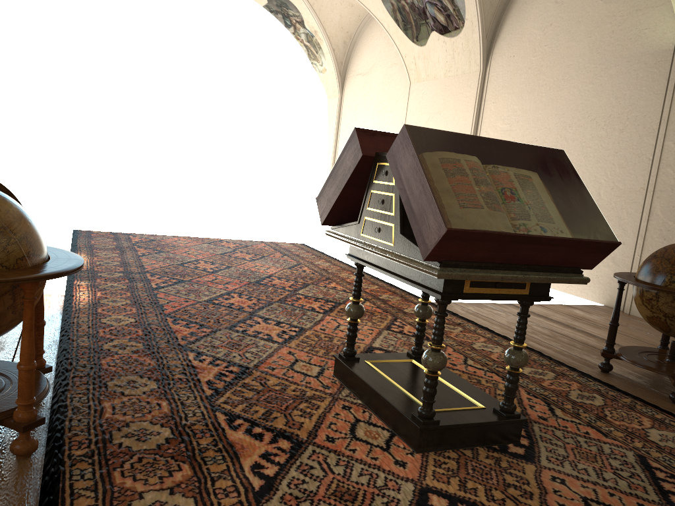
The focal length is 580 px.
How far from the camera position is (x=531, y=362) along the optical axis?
5762mm

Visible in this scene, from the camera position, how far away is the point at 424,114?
583 inches

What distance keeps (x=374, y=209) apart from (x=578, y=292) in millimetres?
7387

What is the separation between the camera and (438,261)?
10.6ft

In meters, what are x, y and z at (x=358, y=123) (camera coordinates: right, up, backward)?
(0.66, 4.50, -18.61)

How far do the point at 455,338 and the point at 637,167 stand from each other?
5041 millimetres

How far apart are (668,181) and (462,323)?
414cm

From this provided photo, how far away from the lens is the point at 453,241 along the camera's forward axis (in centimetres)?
308

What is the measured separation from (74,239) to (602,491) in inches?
353

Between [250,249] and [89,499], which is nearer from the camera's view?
[89,499]

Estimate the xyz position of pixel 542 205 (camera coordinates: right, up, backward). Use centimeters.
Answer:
(121, 35, -344)

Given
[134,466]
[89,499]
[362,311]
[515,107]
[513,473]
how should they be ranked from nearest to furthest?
[89,499]
[134,466]
[513,473]
[362,311]
[515,107]

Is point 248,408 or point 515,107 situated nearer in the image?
point 248,408

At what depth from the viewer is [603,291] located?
966 centimetres

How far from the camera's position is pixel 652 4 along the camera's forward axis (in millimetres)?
9047

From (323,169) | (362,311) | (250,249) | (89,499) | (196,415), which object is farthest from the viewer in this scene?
(323,169)

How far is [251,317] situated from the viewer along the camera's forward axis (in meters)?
6.20

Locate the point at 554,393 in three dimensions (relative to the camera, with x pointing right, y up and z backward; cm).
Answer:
(183, -109, -493)

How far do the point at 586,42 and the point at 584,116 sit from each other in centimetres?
131

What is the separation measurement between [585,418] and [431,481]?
1.80 m

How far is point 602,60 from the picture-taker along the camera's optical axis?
9893 millimetres

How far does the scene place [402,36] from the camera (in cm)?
1498

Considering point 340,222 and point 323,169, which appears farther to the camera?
point 323,169
